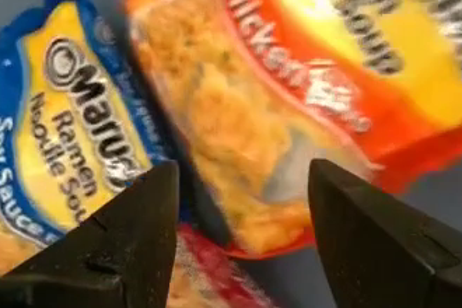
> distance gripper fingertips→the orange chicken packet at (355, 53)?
Something like 53 mm.
